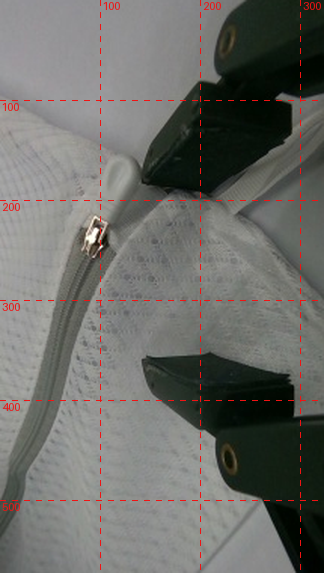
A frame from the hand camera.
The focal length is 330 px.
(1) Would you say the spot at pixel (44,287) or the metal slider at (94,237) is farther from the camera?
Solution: the spot at pixel (44,287)
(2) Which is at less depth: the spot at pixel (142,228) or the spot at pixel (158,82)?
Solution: the spot at pixel (142,228)
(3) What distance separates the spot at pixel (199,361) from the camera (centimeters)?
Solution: 8.7 cm
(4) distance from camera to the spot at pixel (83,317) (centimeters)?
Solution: 10.8 cm
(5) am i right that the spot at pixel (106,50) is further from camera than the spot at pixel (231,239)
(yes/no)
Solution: yes
